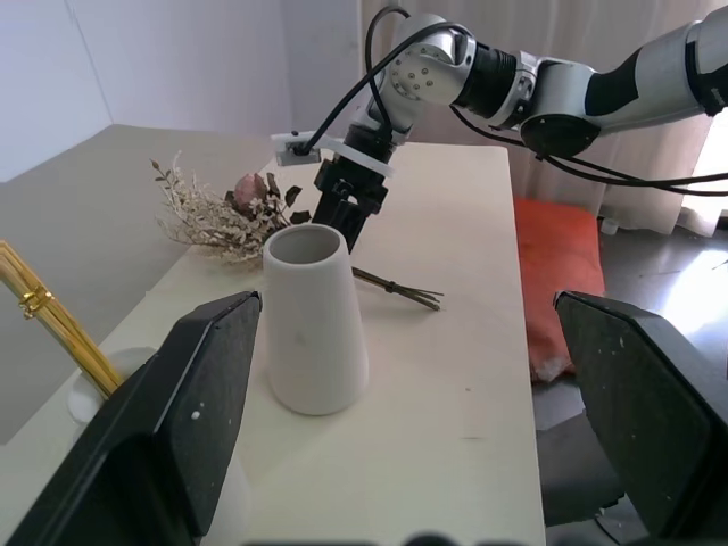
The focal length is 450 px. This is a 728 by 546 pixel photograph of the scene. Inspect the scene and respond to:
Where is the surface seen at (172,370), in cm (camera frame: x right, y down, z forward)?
(-2.9, 1.4, 6.7)

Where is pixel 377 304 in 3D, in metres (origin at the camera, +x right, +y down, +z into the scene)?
(0.013, 0.027, 0.452)

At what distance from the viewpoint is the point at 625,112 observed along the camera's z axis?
0.368 metres

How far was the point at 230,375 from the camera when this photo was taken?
0.082m

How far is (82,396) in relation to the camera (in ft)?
0.667

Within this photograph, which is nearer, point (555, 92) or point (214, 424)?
point (214, 424)

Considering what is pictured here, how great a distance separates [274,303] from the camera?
0.981ft

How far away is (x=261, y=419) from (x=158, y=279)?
0.240 m

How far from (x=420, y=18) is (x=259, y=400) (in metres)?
0.351

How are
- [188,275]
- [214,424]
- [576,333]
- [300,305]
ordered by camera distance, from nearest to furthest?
[214,424] < [576,333] < [300,305] < [188,275]

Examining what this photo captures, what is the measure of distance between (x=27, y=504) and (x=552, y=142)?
1.662 feet

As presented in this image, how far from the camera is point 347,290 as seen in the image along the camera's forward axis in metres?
0.305

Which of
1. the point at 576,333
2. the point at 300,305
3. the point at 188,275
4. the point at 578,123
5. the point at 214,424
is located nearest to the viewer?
the point at 214,424

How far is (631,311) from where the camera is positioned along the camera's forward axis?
8.0 cm

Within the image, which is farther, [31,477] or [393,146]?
[393,146]

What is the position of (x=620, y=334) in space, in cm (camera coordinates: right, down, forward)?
(4.5, 1.0, 7.8)

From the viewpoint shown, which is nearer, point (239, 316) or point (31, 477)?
point (239, 316)

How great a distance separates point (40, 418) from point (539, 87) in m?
0.512

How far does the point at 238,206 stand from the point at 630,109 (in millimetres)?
377

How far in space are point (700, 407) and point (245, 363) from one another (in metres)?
0.077

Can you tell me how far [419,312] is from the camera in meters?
0.441

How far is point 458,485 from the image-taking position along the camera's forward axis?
0.303 m

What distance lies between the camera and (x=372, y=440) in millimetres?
332
